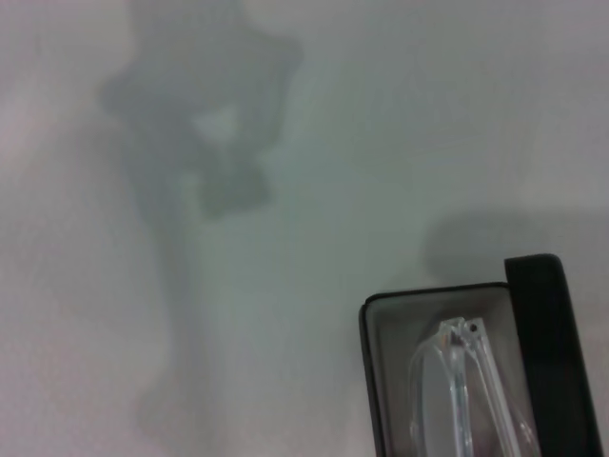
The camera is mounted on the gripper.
the point at <214, 188> depth (from camera) (millimetres): 270
estimated depth of the point at <10, 214> (millimetres): 262
lens-to-point at <225, 235> distance (millimetres): 264
the point at <232, 398>/the point at <549, 416> closer to camera: point at <549, 416>
